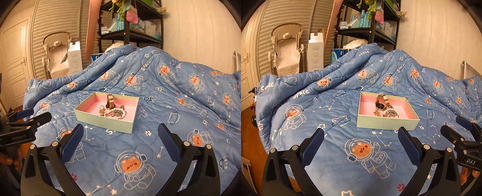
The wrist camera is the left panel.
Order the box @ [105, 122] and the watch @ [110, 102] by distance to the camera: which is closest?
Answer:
From the camera's viewpoint, the closer of the box @ [105, 122] and the watch @ [110, 102] is the box.
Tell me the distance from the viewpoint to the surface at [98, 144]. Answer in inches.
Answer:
Along the camera's viewing axis, the surface at [98, 144] is 8.8in out.
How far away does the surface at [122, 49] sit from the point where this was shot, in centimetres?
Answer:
The surface at [122, 49] sits 58.3cm from the camera.
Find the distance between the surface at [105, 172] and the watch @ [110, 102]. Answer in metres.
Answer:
distance from the surface at [105, 172] to the watch @ [110, 102] is roughly 0.237m
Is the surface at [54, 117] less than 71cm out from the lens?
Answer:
Yes
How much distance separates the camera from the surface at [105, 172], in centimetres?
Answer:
Looking through the camera, the surface at [105, 172] is about 15.5cm away.
